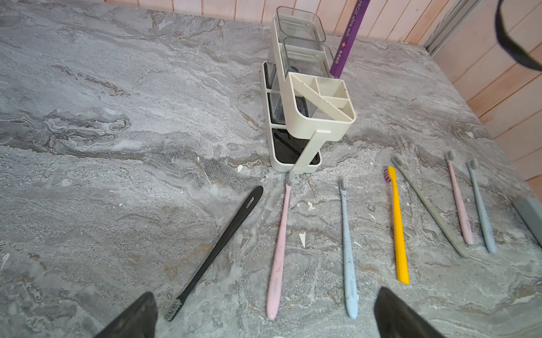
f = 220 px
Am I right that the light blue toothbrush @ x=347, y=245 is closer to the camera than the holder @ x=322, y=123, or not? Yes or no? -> No.
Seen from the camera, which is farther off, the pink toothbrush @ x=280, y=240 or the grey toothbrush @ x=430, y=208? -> The grey toothbrush.
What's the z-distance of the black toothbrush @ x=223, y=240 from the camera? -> 10.6 in.
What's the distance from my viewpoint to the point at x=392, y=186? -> 14.5 in.
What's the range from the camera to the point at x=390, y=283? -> 11.9 in.
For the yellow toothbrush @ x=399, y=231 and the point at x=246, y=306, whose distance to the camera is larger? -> The yellow toothbrush @ x=399, y=231.
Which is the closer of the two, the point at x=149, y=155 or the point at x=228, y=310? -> The point at x=228, y=310.
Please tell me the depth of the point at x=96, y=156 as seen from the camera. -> 11.3 in.
